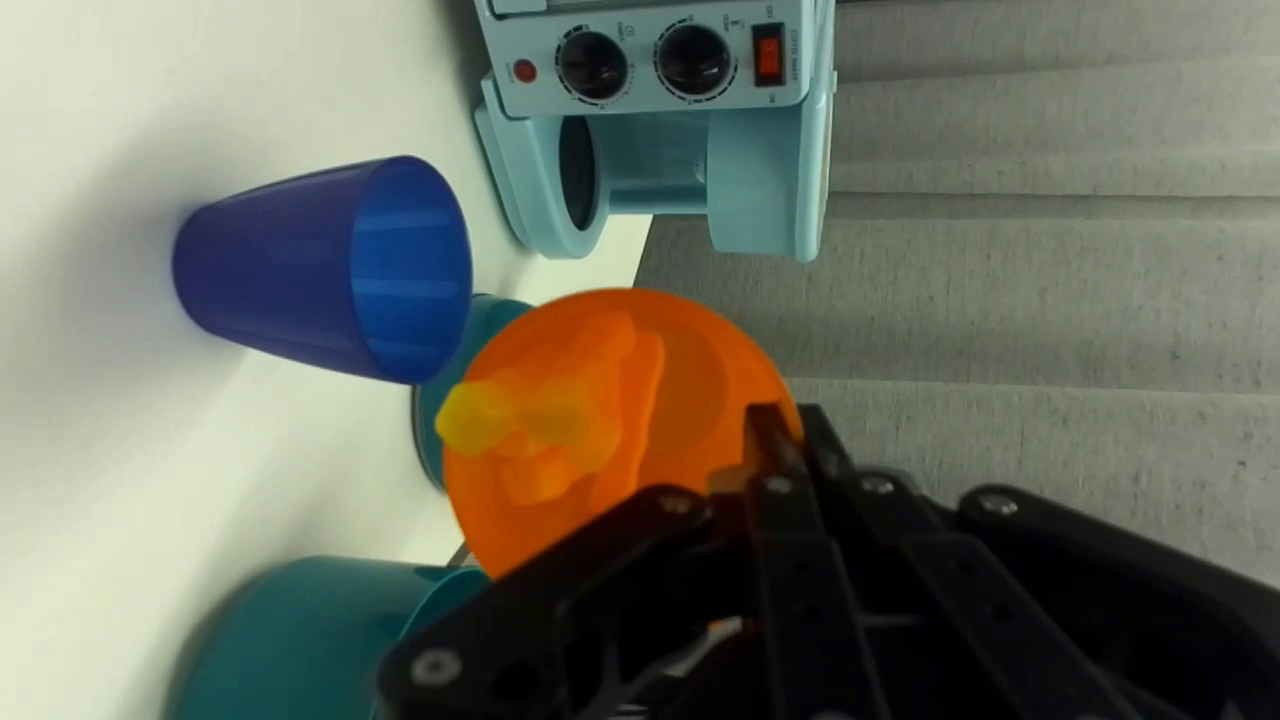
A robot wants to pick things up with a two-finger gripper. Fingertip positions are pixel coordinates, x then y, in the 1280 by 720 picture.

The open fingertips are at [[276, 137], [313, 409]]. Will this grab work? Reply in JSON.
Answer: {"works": true}

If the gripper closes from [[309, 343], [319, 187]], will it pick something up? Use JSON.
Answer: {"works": false, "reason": "too_narrow"}

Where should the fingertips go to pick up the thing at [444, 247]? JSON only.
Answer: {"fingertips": [[349, 141], [355, 394]]}

